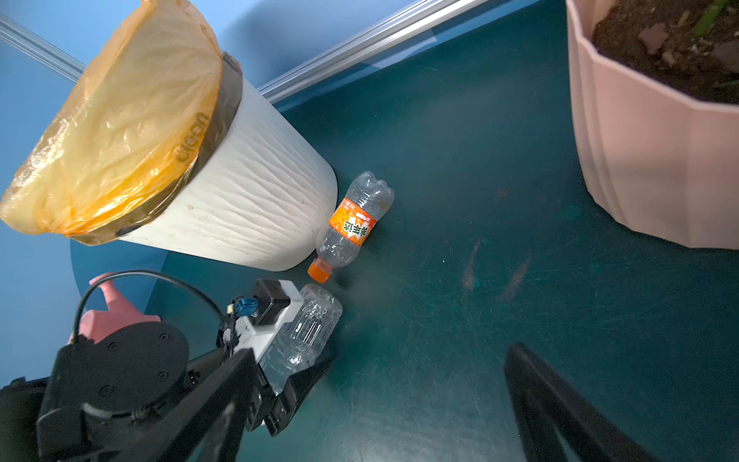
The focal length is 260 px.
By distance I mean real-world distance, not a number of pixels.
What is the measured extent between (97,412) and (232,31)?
579 mm

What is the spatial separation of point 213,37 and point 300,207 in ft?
0.666

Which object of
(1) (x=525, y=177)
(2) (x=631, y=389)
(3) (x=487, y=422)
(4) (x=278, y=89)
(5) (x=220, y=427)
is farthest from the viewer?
(4) (x=278, y=89)

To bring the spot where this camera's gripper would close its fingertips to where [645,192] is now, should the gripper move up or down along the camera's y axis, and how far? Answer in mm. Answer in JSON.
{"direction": "up", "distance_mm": 63}

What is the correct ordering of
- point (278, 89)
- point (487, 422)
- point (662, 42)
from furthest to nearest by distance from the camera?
1. point (278, 89)
2. point (487, 422)
3. point (662, 42)

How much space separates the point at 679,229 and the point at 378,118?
0.394 metres

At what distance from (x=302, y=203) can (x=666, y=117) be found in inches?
13.58

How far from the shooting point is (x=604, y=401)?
208 millimetres

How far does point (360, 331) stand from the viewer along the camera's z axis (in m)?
0.336

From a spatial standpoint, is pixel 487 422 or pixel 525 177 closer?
pixel 487 422

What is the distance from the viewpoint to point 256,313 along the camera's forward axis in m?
0.274

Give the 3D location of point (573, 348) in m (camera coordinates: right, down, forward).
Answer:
(0.177, 0.113, 0.228)

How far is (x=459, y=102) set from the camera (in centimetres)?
39.4

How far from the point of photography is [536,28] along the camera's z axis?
0.373 meters

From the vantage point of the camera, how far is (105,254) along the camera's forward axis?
2.040 feet

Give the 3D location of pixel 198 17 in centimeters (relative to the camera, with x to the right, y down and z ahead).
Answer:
(-17.5, -18.2, 26.1)

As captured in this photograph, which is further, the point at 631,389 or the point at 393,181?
the point at 393,181

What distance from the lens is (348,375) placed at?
0.321 meters

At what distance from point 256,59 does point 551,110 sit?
1.842ft

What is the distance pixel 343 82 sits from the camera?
0.572 m

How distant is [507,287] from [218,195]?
1.054 ft

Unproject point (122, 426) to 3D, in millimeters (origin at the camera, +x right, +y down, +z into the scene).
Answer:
(-176, 143, 185)

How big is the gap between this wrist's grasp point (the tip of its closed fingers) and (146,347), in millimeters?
201

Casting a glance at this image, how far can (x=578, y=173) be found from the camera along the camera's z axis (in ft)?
0.909

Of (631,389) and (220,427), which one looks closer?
(220,427)

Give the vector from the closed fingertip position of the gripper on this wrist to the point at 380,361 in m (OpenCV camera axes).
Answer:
(0.011, 0.117, 0.214)

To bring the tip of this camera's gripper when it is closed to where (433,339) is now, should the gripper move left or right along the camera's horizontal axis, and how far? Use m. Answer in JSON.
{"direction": "right", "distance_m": 0.070}
